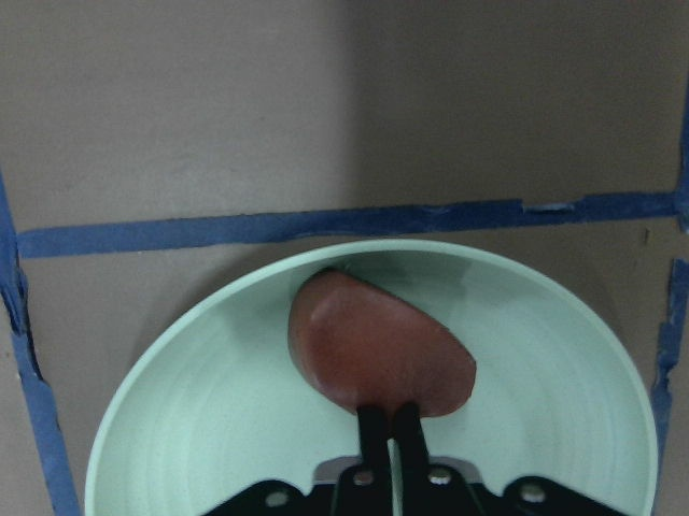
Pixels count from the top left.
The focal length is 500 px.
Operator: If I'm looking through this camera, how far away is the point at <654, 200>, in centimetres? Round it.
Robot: 18 cm
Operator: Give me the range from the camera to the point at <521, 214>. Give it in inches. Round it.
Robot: 7 in
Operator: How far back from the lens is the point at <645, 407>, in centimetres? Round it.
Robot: 17 cm
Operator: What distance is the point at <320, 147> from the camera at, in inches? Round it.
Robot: 6 in
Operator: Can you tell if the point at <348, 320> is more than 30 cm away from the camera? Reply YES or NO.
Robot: NO
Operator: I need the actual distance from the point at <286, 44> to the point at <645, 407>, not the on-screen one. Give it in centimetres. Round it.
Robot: 17 cm
